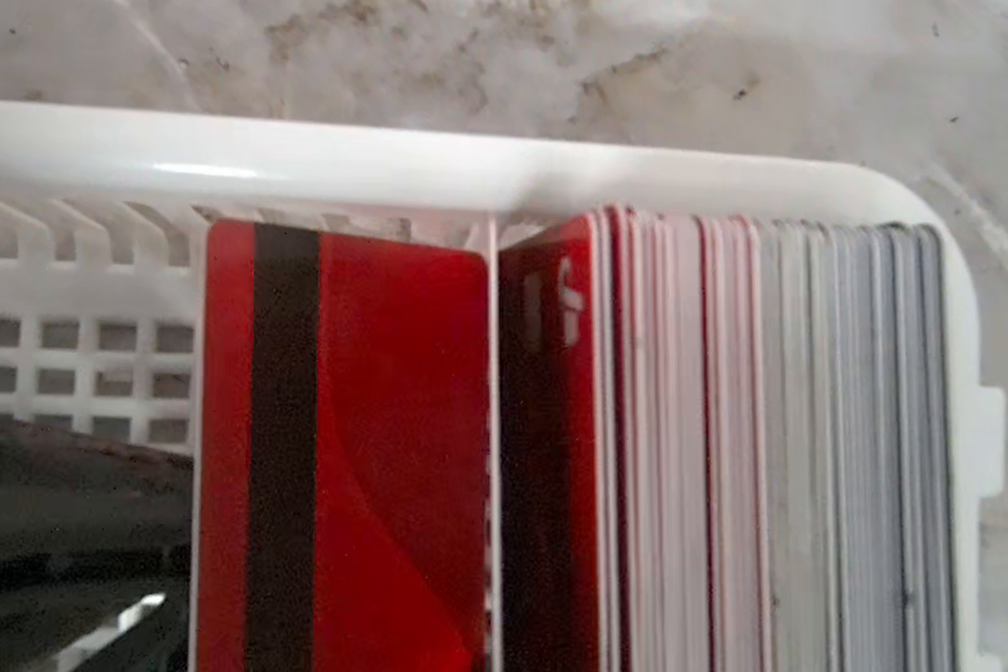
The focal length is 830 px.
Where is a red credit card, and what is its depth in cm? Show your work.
Pixel: (341, 381)
Edge pixels: (196, 574), (486, 580)
Apparent size = √((486 - 196)² + (580 - 574)²) = 290 px
Physical size ≈ 3.1 cm
Distance = focal length · physical size / apparent size = 830 · 3.1 / 290 = 8.9 cm
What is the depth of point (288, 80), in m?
0.150
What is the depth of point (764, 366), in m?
0.098
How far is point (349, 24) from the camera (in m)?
0.152
